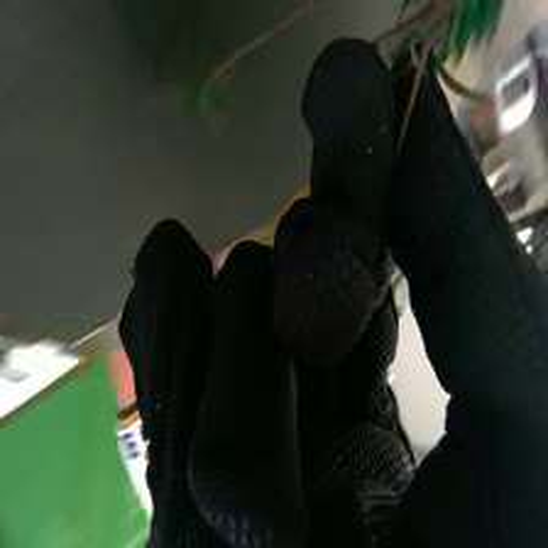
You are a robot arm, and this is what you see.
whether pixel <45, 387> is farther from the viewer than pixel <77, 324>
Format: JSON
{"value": true}
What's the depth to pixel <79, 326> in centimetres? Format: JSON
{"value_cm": 26}
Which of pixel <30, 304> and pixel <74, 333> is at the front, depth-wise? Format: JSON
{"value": "pixel <30, 304>"}
